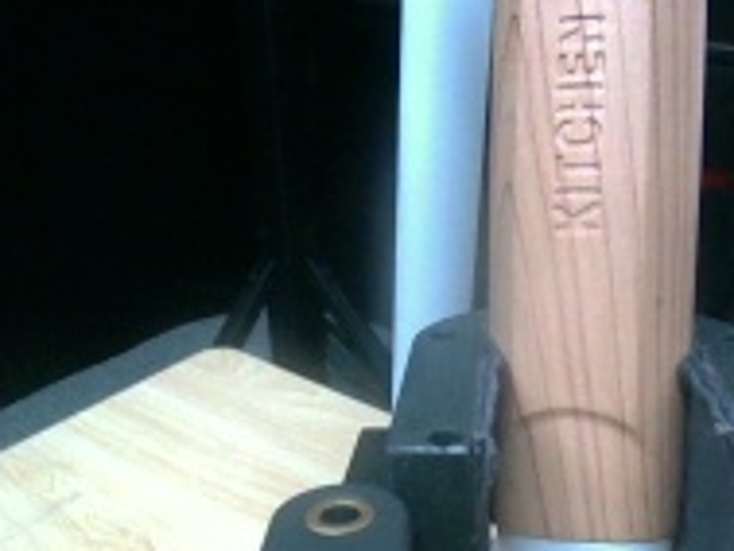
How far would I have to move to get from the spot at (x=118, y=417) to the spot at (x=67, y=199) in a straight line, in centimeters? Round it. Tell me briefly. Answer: Between the spot at (x=118, y=417) and the spot at (x=67, y=199), the distance is 91cm.
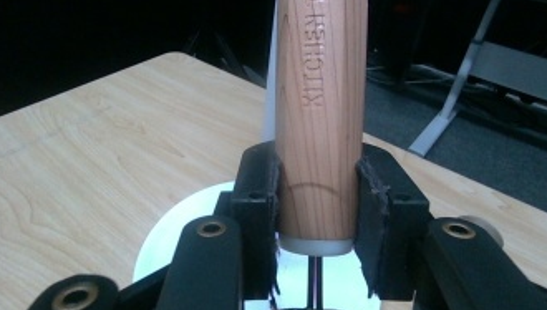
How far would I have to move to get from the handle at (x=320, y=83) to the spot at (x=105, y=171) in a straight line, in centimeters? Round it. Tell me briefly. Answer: Between the handle at (x=320, y=83) and the spot at (x=105, y=171), the distance is 37cm.
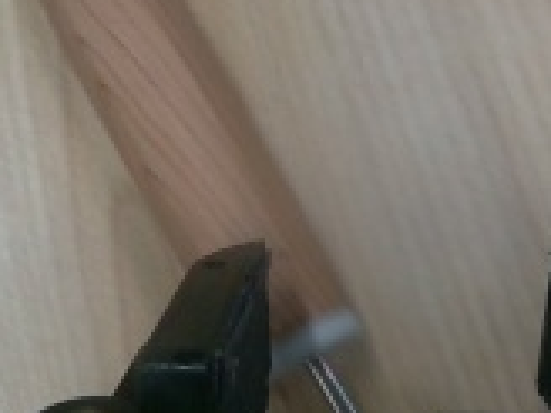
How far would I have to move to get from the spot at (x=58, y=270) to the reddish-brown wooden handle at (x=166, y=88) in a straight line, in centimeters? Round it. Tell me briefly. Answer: Between the spot at (x=58, y=270) and the reddish-brown wooden handle at (x=166, y=88), the distance is 4cm.
